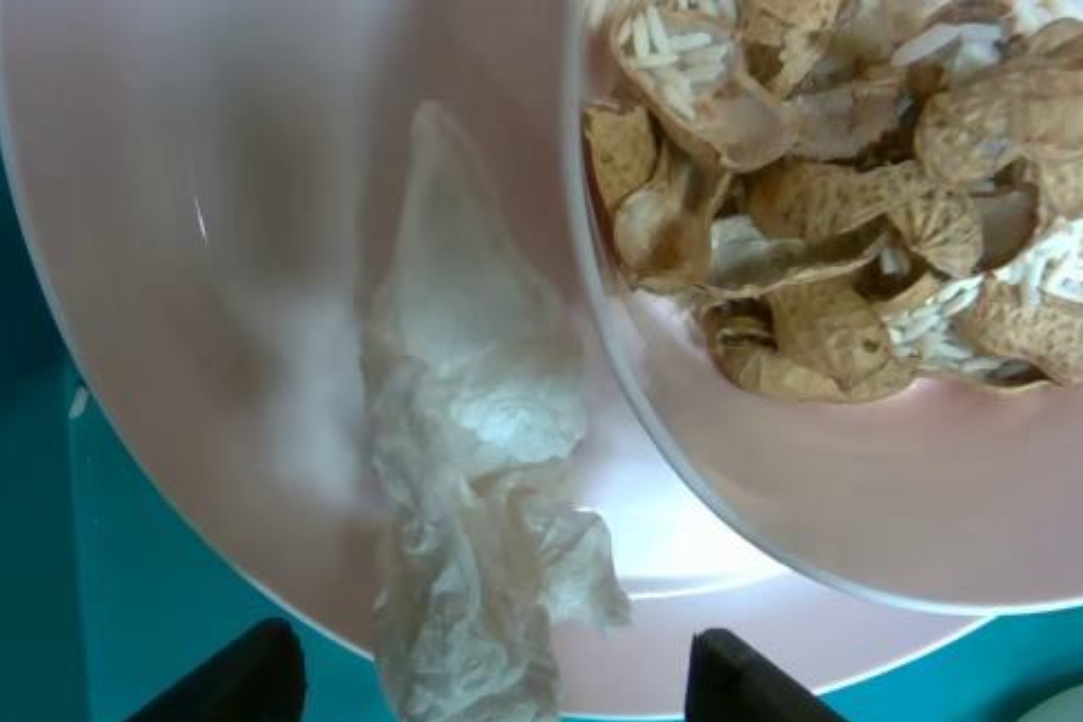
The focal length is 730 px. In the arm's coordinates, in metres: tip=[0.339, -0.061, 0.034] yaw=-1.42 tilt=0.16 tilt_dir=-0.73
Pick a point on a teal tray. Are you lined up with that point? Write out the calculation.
Teal tray: pixel (92, 596)
Going straight down, the gripper lands at: (492, 658)
Offset right in the image ≈ -0.068 m
Offset up in the image ≈ -0.013 m (measured in the arm's xy plane; from this camera angle, the point appears above the landing spot)
Image right, in the arm's axes = (cos(yaw), sin(yaw)) = (cos(-1.42), sin(-1.42)) = (0.150, -0.989)
Image up, in the arm's axes = (-sin(yaw), cos(yaw)) = (0.989, 0.150)
Move = offset right × image right + offset up × image up = -0.068 × (0.150, -0.989) + (-0.013) × (0.989, 0.150) = (-0.023, 0.065) m
Target = tip + move = (0.339, -0.061) + (-0.023, 0.065) = (0.316, 0.004) m
Distance to move = √((-0.023)² + 0.065²) = 0.069 m
Lined up (within 0.02 m)? 0.069 ≥ 0.02, so no
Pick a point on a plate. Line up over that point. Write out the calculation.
Plate: pixel (207, 114)
Going straight down, the gripper lands at: (492, 658)
Offset right in the image ≈ -0.034 m
Offset up in the image ≈ 0.068 m
Image right, in the arm's axes = (cos(yaw), sin(yaw)) = (cos(-1.42), sin(-1.42)) = (0.150, -0.989)
Image up, in the arm's axes = (-sin(yaw), cos(yaw)) = (0.989, 0.150)
Move = offset right × image right + offset up × image up = -0.034 × (0.150, -0.989) + 0.068 × (0.989, 0.150) = (0.062, 0.044) m
Target = tip + move = (0.339, -0.061) + (0.062, 0.044) = (0.401, -0.017) m
Distance to move = √(0.062² + 0.044²) = 0.076 m
Lined up already (within 0.02 m)? 0.076 ≥ 0.02, so no
